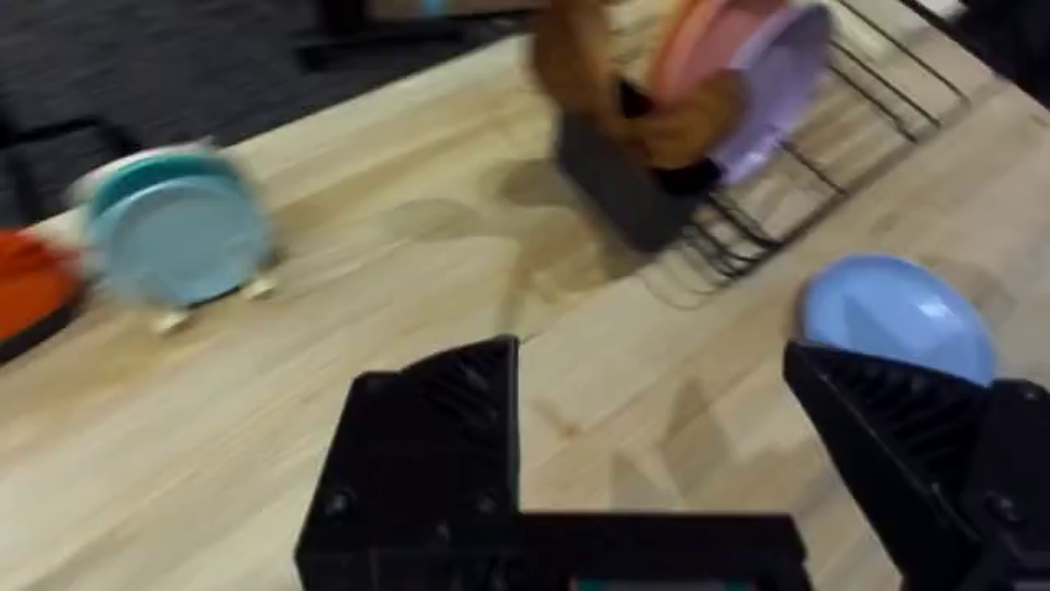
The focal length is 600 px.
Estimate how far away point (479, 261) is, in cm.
54.2
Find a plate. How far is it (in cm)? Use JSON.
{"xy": [894, 312], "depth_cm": 56.7}
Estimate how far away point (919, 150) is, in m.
0.683
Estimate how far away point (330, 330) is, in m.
0.493
